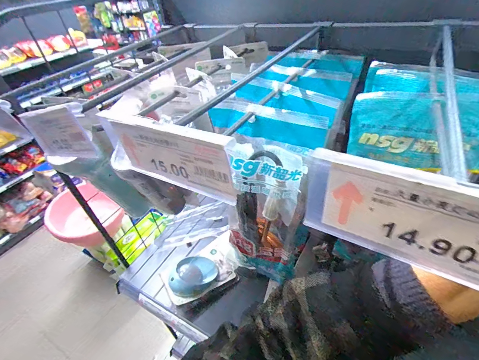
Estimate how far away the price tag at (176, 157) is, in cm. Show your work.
Edge pixels: (98, 113), (232, 147)
Physical size ≈ 8.7 cm
Size in the image = √((232 - 98)² + (147 - 113)²) = 138 px
Focal length ≈ 260 px
Distance = focal length · physical size / size in the image = 260 · 8.7 / 138 = 16.4 cm
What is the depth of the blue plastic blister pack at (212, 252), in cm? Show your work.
Edge pixels: (166, 292), (235, 251)
Physical size ≈ 17.3 cm
Size in the image = √((235 - 166)² + (292 - 251)²) = 80 px
Distance = focal length · physical size / size in the image = 260 · 17.3 / 80 = 56.2 cm
